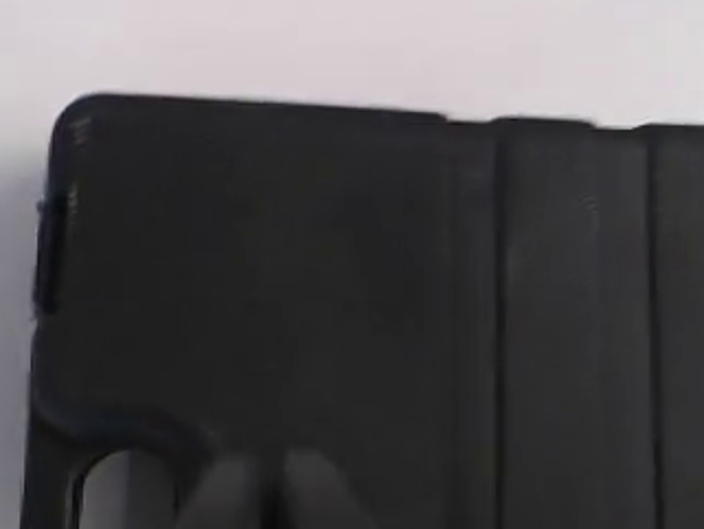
**camera to the surface at <604, 479> distance pls
Answer in cm.**
26.3

**Need depth of the surface at <25, 356> from the camera. Answer in cm.**
30.4

**Which object lies further away from the lens, the surface at <286, 69> or the surface at <169, 372>?**
surface at <286, 69>

**Estimate the camera's range to the surface at <661, 479>. Answer in cm.**
26.6

**the depth at the surface at <246, 235> (cm)?**
26.1

**What distance separates the surface at <150, 288> from the camera (cm)?**
25.5

**Estimate the true distance between the surface at <246, 235> and the surface at <661, 479>. Answer in cm.**
11.5

